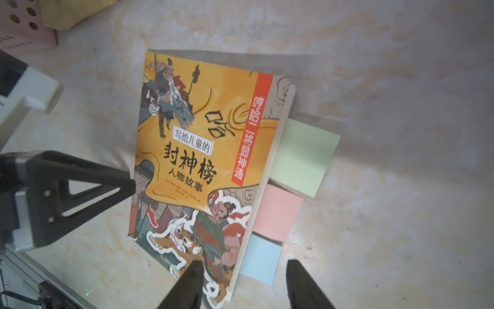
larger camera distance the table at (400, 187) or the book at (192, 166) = book
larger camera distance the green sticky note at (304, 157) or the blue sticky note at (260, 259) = blue sticky note
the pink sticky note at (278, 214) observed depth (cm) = 17.4
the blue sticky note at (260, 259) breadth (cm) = 3.6
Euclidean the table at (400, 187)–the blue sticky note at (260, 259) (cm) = 14.3
